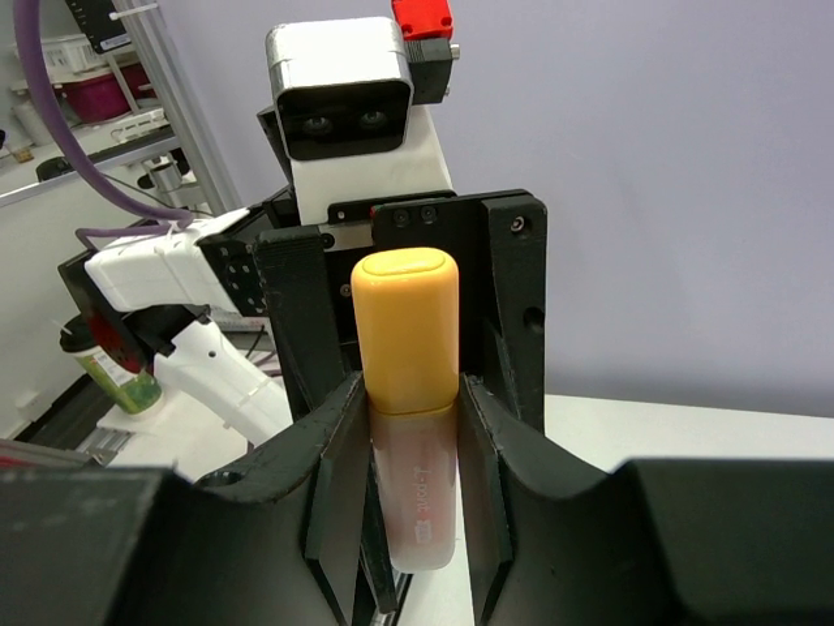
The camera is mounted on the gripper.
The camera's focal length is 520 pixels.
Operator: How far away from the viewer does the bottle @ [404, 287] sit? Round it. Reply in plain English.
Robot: The depth at the bottle @ [404, 287] is 11 cm.
